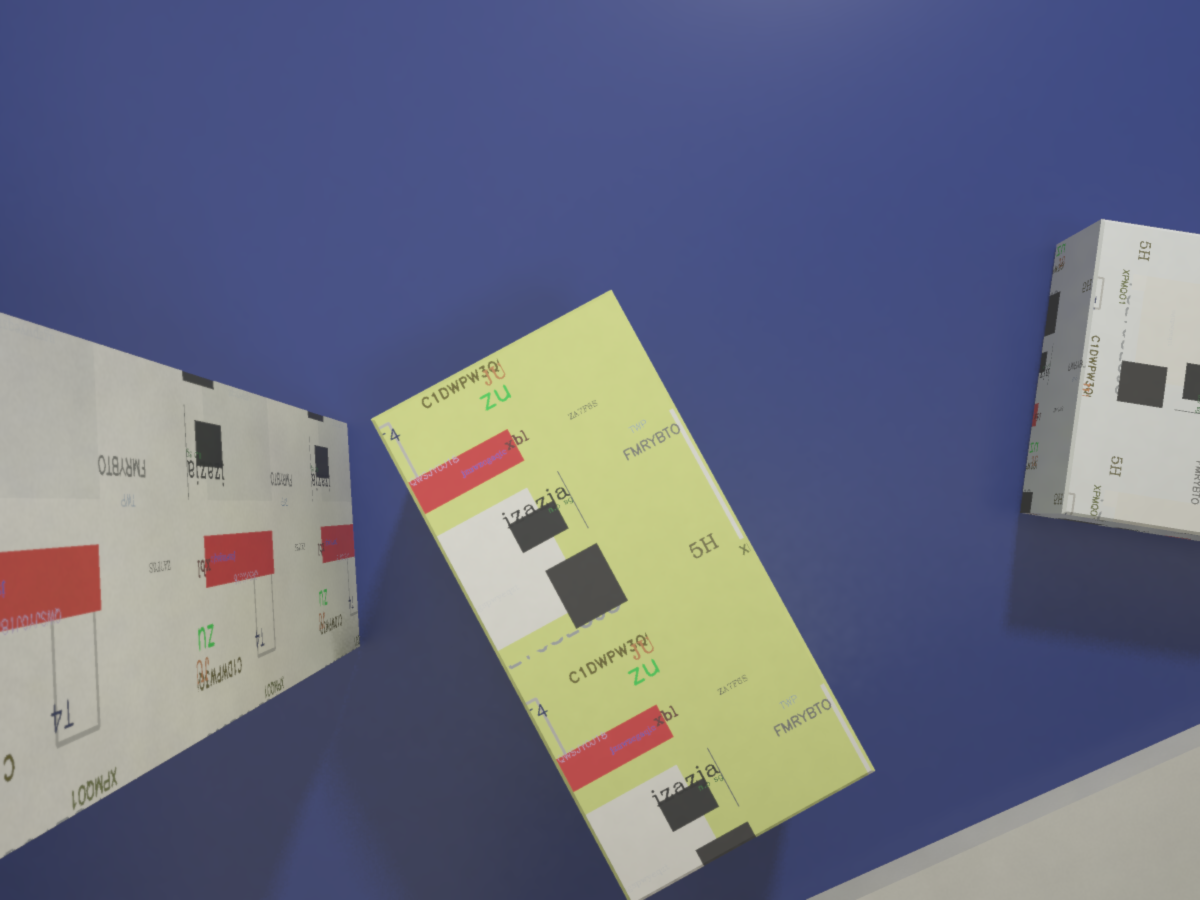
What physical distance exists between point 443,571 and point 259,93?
0.511 feet

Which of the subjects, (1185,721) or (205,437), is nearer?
(205,437)

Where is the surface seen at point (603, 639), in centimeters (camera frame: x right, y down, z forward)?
(0.1, 4.3, 23.9)

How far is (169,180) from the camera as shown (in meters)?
0.322

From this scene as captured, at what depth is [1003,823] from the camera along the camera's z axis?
1.002 ft

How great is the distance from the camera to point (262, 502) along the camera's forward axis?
23.3 cm

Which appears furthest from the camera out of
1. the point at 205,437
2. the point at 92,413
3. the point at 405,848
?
the point at 405,848

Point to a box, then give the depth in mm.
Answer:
[622, 597], 239 mm

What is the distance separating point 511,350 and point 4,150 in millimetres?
192

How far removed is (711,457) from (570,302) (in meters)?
0.063

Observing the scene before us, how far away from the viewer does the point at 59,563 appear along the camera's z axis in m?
0.144

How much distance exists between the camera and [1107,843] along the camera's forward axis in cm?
29.9

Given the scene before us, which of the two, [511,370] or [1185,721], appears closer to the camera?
[511,370]

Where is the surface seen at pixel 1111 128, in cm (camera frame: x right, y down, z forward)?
(15.6, -9.8, 32.3)

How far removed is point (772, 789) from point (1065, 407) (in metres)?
0.140

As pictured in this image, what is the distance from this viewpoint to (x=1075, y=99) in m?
0.324

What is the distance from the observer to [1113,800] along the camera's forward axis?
300 mm

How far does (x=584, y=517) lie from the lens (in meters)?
0.240
